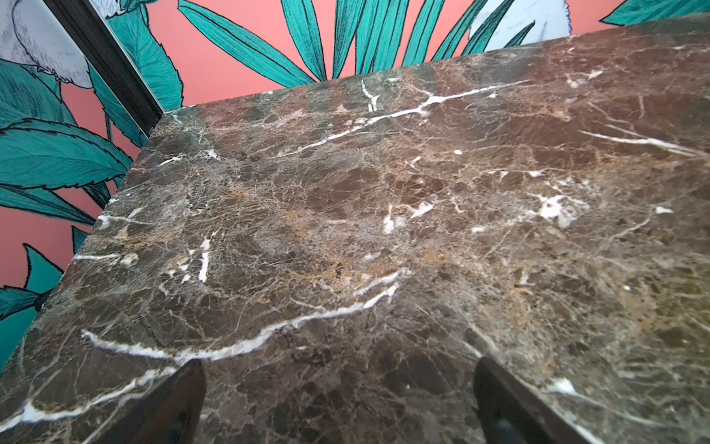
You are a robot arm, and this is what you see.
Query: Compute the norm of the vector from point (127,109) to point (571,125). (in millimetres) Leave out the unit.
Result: 528
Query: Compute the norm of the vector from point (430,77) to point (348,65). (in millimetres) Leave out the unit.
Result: 121
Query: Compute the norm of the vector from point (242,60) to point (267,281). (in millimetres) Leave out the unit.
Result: 315
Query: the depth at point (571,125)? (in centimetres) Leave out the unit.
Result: 25.2
